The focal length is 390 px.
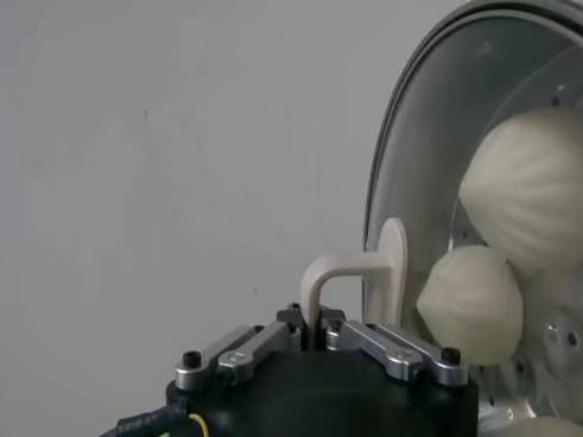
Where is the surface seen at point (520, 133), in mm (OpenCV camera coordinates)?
(100, -37, 173)

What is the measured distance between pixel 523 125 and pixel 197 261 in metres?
0.416

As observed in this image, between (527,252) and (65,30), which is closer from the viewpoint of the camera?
(527,252)

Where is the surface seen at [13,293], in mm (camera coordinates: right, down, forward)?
(-362, 98, 498)

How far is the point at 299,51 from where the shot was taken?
0.468 m

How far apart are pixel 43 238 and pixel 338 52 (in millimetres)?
433

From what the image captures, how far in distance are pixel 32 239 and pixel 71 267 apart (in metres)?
0.059

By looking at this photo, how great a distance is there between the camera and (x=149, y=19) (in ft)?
1.472

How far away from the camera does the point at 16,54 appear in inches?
17.57

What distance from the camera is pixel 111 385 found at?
53.1cm

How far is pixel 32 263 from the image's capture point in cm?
49.3

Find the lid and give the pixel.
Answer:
[463, 143]

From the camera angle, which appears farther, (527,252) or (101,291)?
(101,291)

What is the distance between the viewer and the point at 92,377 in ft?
1.726

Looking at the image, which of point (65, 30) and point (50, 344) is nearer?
point (65, 30)

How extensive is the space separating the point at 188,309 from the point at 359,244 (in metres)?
0.243

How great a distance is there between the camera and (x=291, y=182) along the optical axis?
49.9 cm

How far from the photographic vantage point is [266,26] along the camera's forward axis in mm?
460
